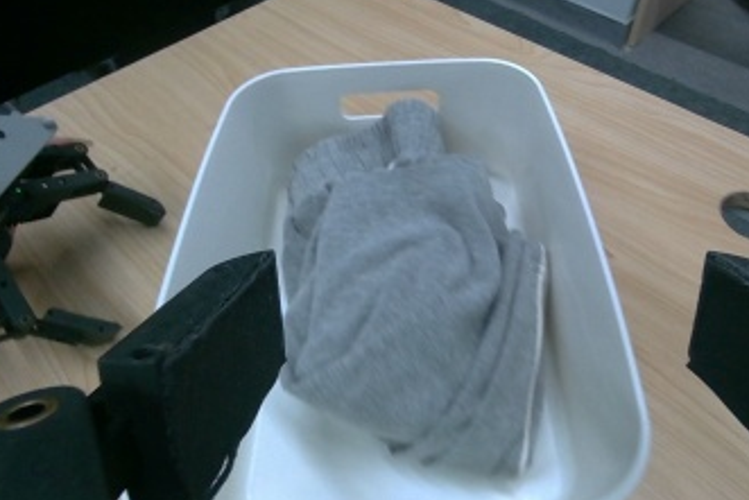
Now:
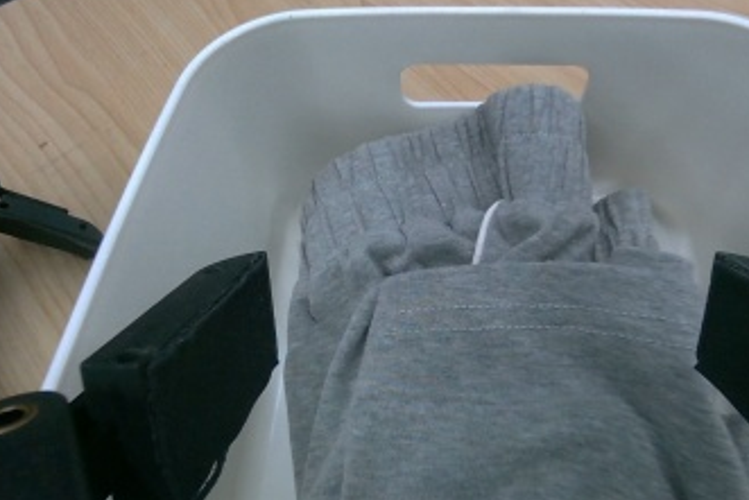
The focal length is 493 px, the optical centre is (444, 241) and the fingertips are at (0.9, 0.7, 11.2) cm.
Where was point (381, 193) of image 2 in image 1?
[332, 162]
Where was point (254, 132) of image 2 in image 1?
[260, 135]
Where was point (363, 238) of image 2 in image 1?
[323, 182]
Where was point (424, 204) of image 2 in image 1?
[356, 166]
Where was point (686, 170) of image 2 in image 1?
[501, 144]
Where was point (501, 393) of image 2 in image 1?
[390, 226]
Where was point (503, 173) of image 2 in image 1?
[394, 143]
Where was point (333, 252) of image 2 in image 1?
[307, 191]
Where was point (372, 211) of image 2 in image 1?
[327, 170]
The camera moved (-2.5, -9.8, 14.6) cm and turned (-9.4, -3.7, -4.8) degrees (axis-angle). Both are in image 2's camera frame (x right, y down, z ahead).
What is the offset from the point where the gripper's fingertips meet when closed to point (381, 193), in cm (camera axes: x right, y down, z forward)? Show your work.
In image 1: (332, 162)
Lens distortion: small
Without the rotation = (332, 162) rotated by (9.4, 3.7, 4.8) degrees = (372, 69)
Parallax in y = 69 − 193 = -124 px
Pixels from centre = 69 − 241 = -172 px
Depth = (focal length × move down − pixels from centre × move ahead) / parallax = (493 × (-9.8) − (-172) × 14.6) / (-124) = (-4831.4 − (-2511.2)) / (-124) = -2320.2 / (-124) = 18.7 cm
Right of the camera = (x − centre x) × depth / focal length = (381 − 444) × 18.7 / 493 = -2.4 cm
Down from the camera = (y − centre y) × depth / focal length = (193 − 241) × 18.7 / 493 = -1.8 cm
Offset = (right, down, depth) − fingertips = (-2.4, -1.8, 18.7) − (0.9, 0.7, 11.2) = (-3.3, -2.5, 7.5) cm
Is that point where the fingertips would close? no
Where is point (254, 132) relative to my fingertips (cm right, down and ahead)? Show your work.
In image 1: (260, 135)
Lens distortion: small
Without the rotation = (260, 135) rotated by (9.4, 3.7, 4.8) degrees = (300, 35)
Parallax in y = 35 − 132 = -97 px
Pixels from centre = 35 − 241 = -206 px
Depth = (focal length × move down − pixels from centre × move ahead) / parallax = (493 × (-9.8) − (-206) × 14.6) / (-97) = (-4831.4 − (-3007.6)) / (-97) = -1823.8 / (-97) = 18.8 cm
Right of the camera = (x − centre x) × depth / focal length = (254 − 444) × 18.8 / 493 = -7.2 cm
Down from the camera = (y − centre y) × depth / focal length = (132 − 241) × 18.8 / 493 = -4.2 cm
Offset = (right, down, depth) − fingertips = (-7.2, -4.2, 18.8) − (0.9, 0.7, 11.2) = (-8.1, -4.9, 7.6) cm
Is that point where the fingertips would close? no
